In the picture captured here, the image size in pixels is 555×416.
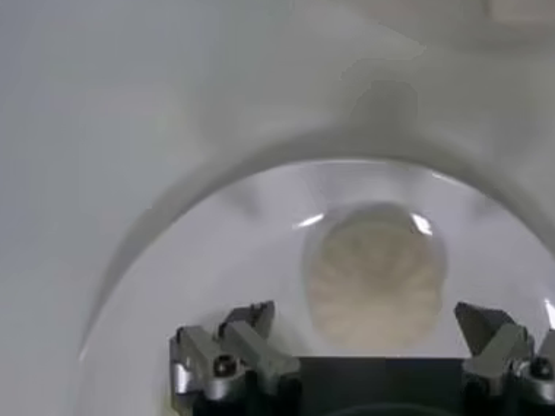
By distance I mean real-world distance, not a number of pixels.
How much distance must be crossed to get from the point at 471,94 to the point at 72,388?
29.1 cm

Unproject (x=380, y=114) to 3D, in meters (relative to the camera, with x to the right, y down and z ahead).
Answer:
(0.066, -0.059, 0.297)

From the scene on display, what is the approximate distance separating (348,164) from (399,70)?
0.079 metres

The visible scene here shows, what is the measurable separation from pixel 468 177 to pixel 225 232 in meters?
0.156

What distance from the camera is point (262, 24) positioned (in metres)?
0.303

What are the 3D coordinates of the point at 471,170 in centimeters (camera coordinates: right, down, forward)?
(12.5, -2.5, 29.4)

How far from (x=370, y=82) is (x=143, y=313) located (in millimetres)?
193

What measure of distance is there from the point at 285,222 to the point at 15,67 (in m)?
0.189

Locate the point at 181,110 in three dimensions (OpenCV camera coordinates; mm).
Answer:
(-57, -60, 303)

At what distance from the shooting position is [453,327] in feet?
0.936

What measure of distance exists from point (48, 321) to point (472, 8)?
1.075ft

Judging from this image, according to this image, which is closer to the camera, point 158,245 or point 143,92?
point 158,245

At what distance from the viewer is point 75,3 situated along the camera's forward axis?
310 millimetres

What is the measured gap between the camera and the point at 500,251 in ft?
0.888

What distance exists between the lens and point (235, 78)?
0.303m

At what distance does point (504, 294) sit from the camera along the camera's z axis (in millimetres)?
278

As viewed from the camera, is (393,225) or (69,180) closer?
(393,225)

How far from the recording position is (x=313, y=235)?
0.281 meters

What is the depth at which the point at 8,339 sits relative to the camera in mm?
303

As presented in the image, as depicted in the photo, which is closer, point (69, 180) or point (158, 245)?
point (158, 245)

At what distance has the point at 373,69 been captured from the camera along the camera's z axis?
299 mm
